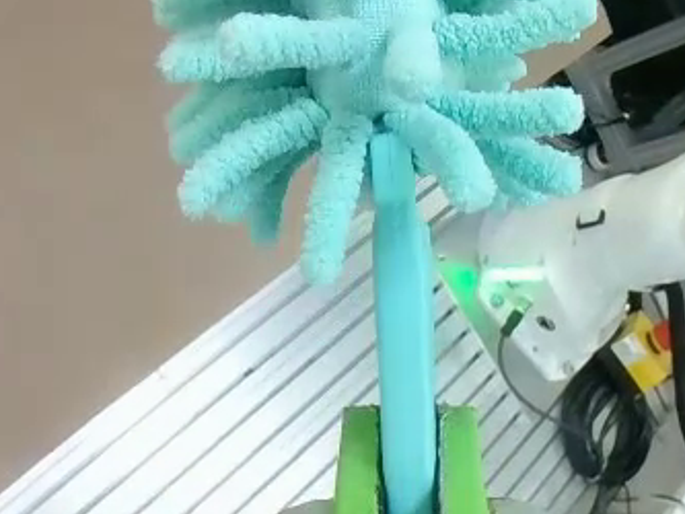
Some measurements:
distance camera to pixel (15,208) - 448 mm.
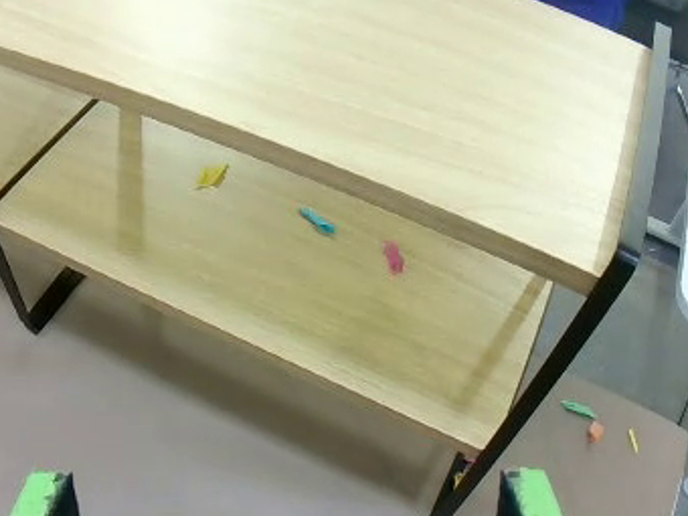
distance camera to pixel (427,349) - 469 mm.
